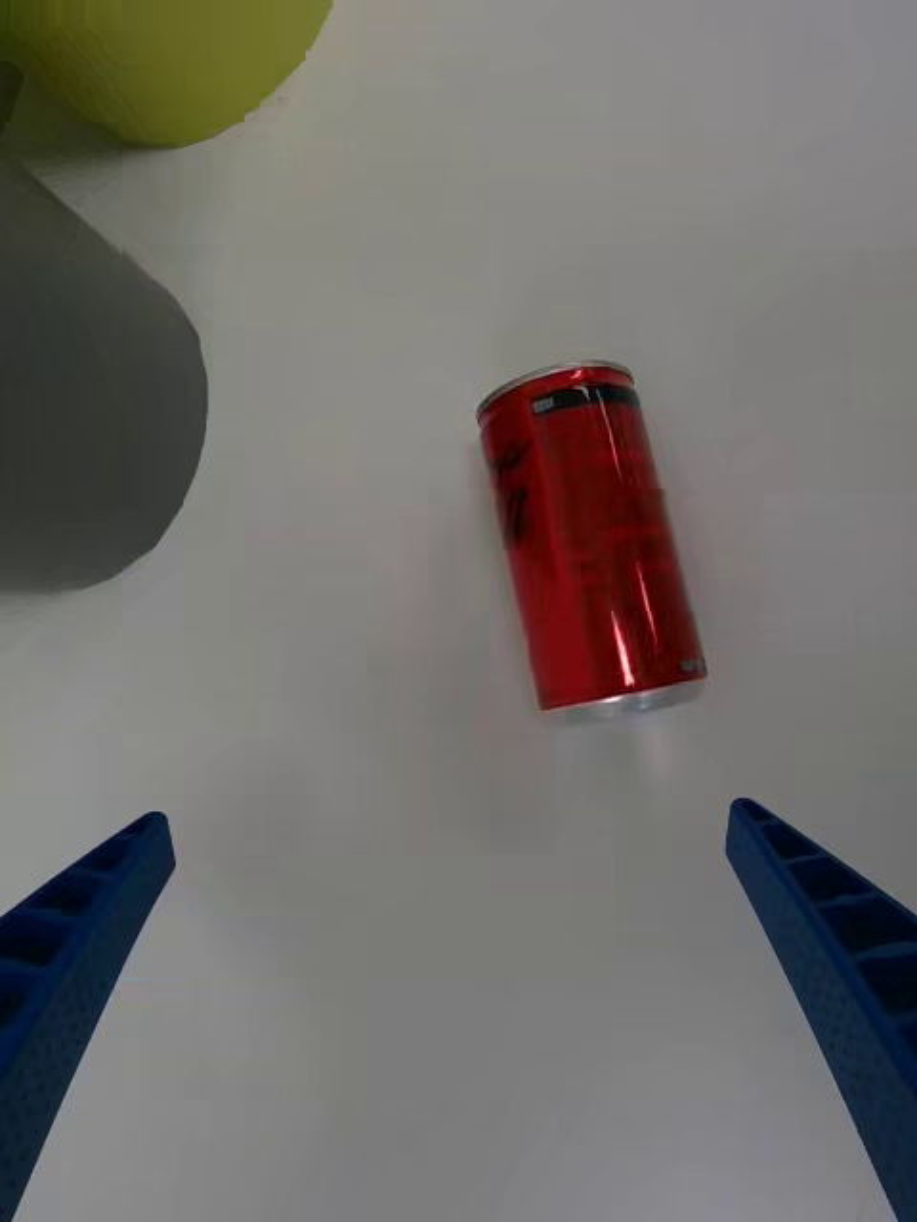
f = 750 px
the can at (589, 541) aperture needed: 0.050 m.
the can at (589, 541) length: 0.103 m.
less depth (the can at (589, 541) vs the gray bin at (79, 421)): The can.
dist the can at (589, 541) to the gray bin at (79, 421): 0.179 m.
